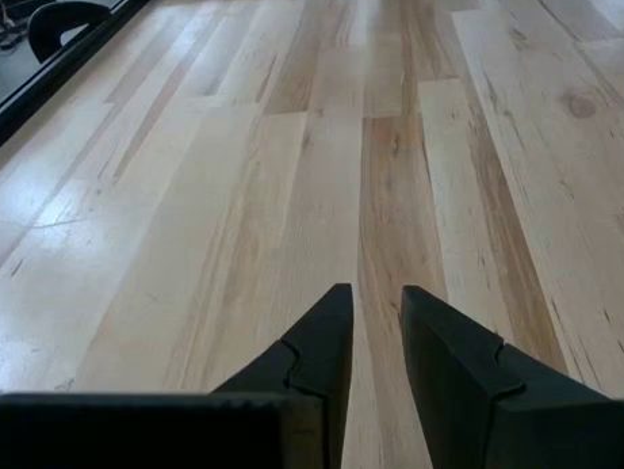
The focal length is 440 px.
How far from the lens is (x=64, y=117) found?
423mm

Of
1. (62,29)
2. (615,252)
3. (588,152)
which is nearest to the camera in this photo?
(615,252)

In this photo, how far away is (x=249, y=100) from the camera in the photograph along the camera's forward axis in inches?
14.99

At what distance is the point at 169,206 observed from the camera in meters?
0.29

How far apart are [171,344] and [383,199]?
0.14 metres

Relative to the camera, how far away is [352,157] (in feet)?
0.98

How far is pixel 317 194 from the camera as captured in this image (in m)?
0.28

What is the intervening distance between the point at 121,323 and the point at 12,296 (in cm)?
8.0

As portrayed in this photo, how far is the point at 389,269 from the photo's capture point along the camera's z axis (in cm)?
22.5

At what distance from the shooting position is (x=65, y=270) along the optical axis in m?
0.27

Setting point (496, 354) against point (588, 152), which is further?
point (588, 152)

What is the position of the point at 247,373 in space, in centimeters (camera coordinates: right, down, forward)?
(-0.9, 2.1, 6.5)

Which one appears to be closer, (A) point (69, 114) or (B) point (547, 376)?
(B) point (547, 376)

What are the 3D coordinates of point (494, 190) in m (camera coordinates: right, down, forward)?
(0.107, -0.026, 0.250)

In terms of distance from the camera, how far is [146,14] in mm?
616

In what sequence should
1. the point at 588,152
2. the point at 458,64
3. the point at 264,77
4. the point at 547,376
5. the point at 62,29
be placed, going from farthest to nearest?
the point at 62,29, the point at 264,77, the point at 458,64, the point at 588,152, the point at 547,376

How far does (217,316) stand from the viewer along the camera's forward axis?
22.3cm

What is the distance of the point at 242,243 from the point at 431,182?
0.390ft

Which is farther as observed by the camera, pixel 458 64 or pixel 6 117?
pixel 6 117

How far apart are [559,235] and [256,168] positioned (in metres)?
0.19

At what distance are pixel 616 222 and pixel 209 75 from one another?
0.37 m

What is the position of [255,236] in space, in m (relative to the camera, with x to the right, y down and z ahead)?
(-0.033, 0.001, 0.260)

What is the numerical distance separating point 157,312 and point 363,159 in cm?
15.9
